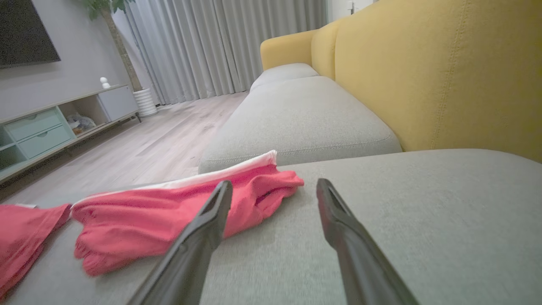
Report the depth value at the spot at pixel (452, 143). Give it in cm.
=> About 45.2 cm.
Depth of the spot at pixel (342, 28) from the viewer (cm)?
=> About 116.6 cm.
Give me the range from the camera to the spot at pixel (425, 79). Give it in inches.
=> About 17.5 in.
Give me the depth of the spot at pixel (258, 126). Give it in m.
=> About 0.647 m.
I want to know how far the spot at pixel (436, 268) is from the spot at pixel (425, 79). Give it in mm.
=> About 434 mm.
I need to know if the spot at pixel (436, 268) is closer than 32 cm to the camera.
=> Yes.
